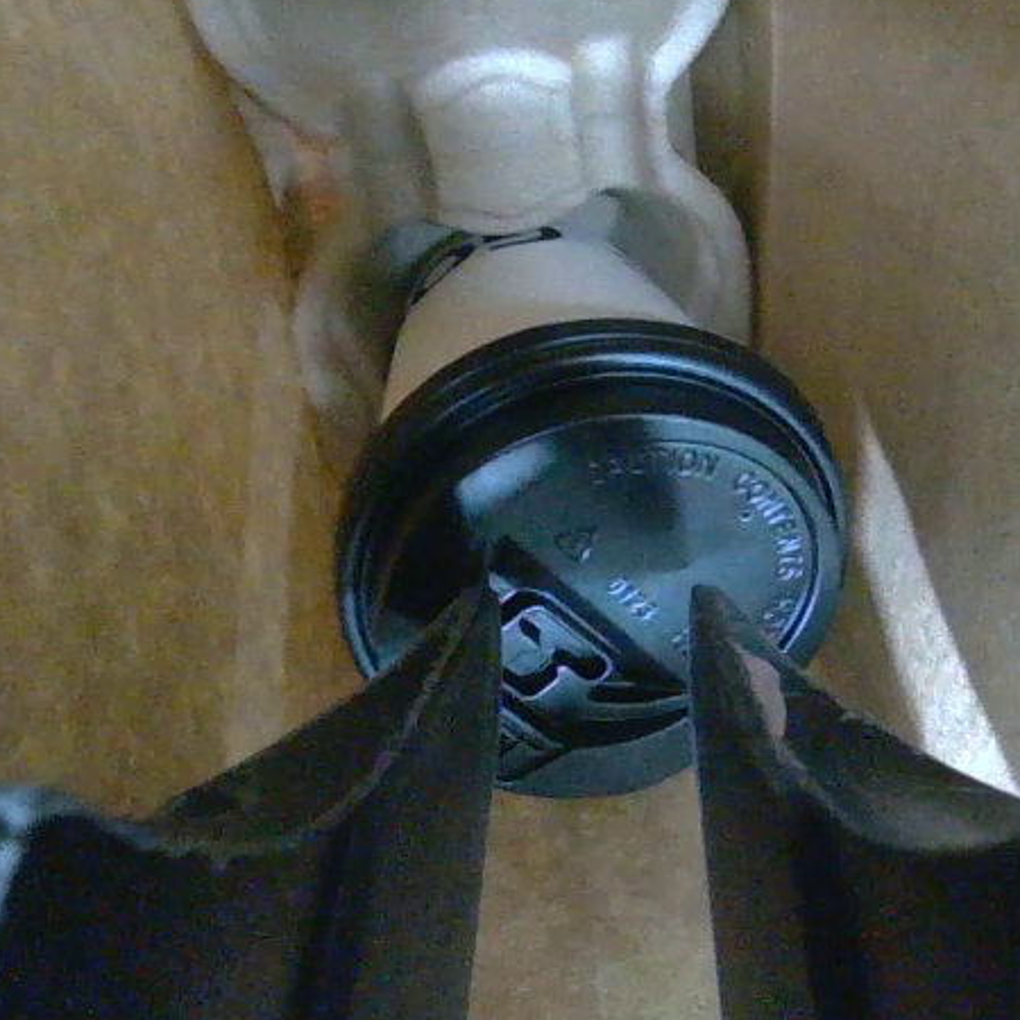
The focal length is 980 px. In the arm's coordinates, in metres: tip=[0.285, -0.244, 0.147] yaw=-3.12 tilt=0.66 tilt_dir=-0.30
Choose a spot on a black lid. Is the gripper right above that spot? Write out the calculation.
Black lid: pixel (599, 472)
Going straight down, the gripper lands at: (646, 549)
Offset right in the picture: about -0.009 m
Offset up in the picture: about 0.012 m
Picture right, in the arm's axes = (cos(yaw), sin(yaw)) = (cos(-3.12), sin(-3.12)) = (-1.000, -0.022)
Picture up, in the arm's axes = (-sin(yaw), cos(yaw)) = (0.022, -1.000)
Move = offset right * picture right + offset up * picture up = -0.009 * (-1.000, -0.022) + 0.012 * (0.022, -1.000) = (0.009, -0.012) m
Goal = tip + move = (0.285, -0.244) + (0.009, -0.012) = (0.294, -0.256) m
Distance to move = sqrt(0.009^2 + (-0.012)^2) = 0.015 m
Lined up (within 0.02 m)? 0.015 < 0.02, so yes
